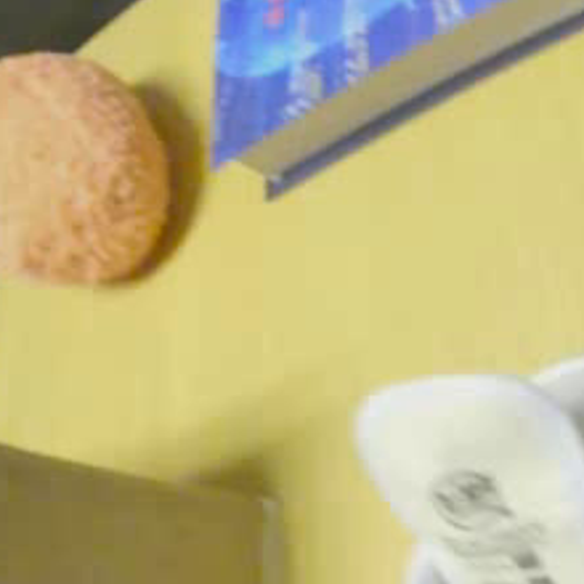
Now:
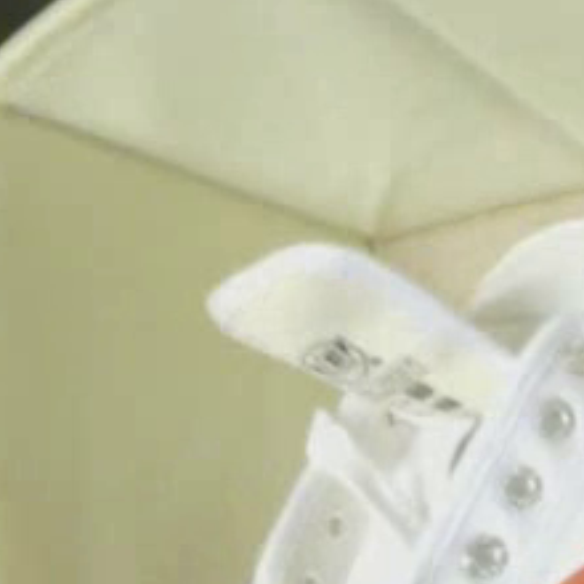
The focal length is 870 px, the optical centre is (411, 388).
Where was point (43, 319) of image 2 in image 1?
out of view
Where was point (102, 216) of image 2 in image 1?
out of view
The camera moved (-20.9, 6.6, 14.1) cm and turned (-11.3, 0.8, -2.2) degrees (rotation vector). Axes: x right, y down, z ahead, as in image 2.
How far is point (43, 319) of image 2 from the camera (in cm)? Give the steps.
In image 1: out of view, so can't triangulate
Depth ≈ 18.3 cm
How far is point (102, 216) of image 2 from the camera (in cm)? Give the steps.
In image 1: out of view, so can't triangulate
Depth ≈ 19.8 cm
